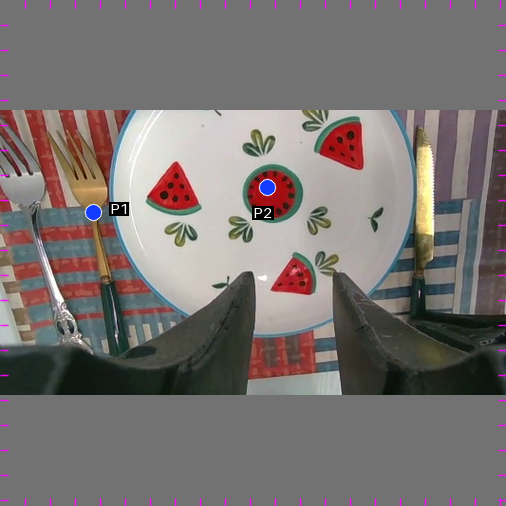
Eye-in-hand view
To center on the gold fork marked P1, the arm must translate left.
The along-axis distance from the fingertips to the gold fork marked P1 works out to 3.8 inches.
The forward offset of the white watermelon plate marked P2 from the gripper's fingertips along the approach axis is 4.4 inches.
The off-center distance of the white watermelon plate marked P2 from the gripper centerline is 0.7 inches left.
